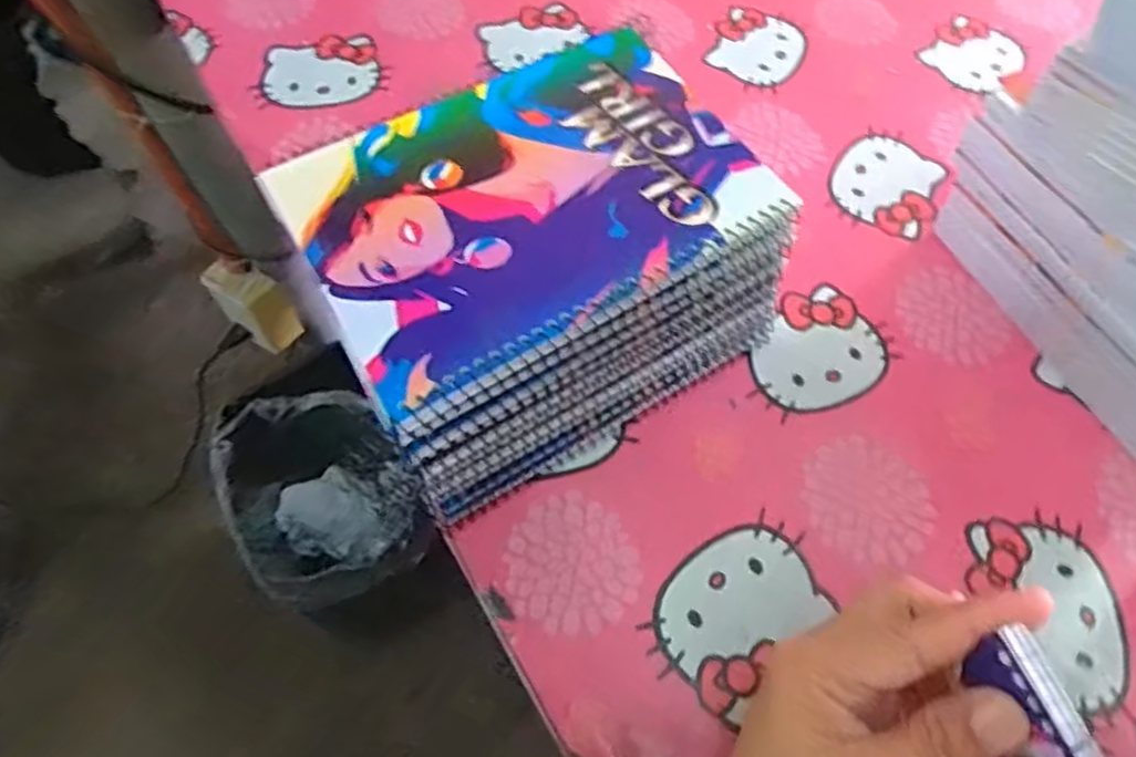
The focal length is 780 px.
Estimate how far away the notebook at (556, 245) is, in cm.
35.0
